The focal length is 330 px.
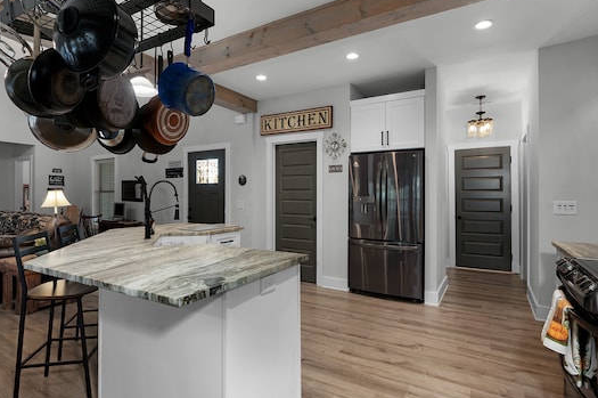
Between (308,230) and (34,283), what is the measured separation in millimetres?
3244

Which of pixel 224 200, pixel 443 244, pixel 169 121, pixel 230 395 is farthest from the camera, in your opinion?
pixel 224 200

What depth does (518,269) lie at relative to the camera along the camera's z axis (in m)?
5.22

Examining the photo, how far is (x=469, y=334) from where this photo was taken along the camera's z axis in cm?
304

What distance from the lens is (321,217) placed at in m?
4.51

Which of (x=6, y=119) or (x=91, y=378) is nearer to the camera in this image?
(x=91, y=378)

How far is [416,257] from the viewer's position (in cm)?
384

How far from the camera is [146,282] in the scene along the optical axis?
4.18ft

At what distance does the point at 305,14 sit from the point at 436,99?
6.45ft

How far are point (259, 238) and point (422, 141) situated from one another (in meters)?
2.65

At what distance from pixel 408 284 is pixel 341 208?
1220mm

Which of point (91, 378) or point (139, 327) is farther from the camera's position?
point (91, 378)

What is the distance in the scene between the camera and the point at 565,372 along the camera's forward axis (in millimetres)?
1776

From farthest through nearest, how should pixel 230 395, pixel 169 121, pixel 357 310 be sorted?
1. pixel 357 310
2. pixel 169 121
3. pixel 230 395

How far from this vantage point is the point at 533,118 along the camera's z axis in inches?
147

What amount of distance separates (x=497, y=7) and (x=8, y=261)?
5.24 meters

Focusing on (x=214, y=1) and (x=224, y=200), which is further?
(x=224, y=200)

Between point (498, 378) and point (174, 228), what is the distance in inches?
116

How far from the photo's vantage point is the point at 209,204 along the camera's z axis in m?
5.54

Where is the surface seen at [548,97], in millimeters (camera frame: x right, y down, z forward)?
(2425, -993, 3263)

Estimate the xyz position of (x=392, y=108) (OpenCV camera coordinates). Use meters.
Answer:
(1.14, -1.11, 4.03)

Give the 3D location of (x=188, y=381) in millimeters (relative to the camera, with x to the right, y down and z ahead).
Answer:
(-485, 794, 1447)

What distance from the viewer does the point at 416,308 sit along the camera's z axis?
12.2ft
